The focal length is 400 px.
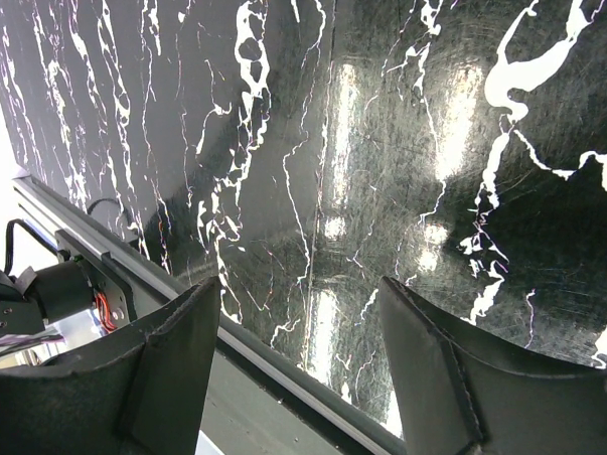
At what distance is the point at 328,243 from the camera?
0.661ft

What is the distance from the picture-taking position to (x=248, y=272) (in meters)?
0.257

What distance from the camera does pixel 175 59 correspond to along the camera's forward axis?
0.806ft

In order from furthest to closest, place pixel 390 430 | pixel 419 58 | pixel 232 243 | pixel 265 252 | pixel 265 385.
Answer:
1. pixel 265 385
2. pixel 232 243
3. pixel 265 252
4. pixel 390 430
5. pixel 419 58

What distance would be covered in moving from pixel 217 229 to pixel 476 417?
22.1 cm

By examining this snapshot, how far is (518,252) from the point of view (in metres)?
0.139

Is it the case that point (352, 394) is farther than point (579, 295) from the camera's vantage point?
Yes

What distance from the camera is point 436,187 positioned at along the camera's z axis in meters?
0.154

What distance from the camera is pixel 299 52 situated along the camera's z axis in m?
0.181

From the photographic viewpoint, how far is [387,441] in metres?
0.216

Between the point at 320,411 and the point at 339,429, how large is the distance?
1.6cm

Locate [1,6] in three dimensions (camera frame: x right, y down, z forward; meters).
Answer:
(-0.333, -0.244, 0.437)

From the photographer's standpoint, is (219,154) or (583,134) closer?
(583,134)

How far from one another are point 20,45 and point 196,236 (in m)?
0.340

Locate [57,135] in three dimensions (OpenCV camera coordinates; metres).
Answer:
(-0.271, -0.102, 0.433)

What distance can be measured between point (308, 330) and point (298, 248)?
52mm

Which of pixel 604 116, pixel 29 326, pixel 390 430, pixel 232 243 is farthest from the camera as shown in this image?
pixel 29 326

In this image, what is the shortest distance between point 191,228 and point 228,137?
0.088 m

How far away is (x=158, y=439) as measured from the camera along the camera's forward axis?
0.087m

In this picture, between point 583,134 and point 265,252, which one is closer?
point 583,134

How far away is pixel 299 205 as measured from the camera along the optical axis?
0.683 ft

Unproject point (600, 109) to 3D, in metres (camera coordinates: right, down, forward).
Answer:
(0.086, -0.034, 0.113)

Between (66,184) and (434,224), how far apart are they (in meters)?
0.451
